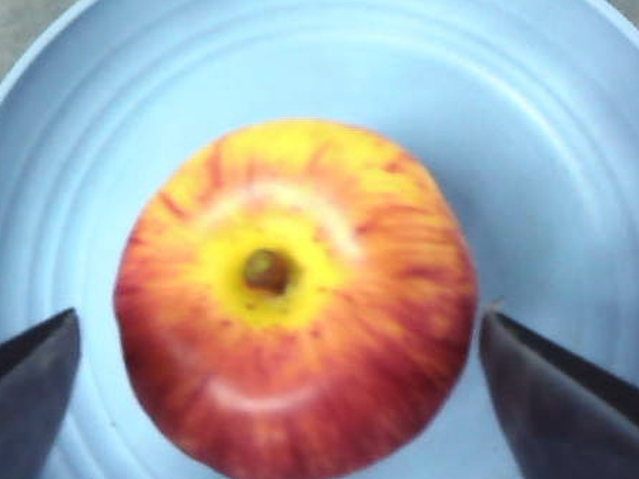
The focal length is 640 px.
Is the apple positioned on the right or on the left of the plate seen at (x=562, y=104), as seen in the image?
left
Does the apple measure more than 9 cm in width?
no
When the apple is moved over to the plate seen at (x=562, y=104), does it end up farther from the camera or closer to it?
farther
Which vertical direction in the frame gets the plate seen at (x=562, y=104) over to the apple?
down
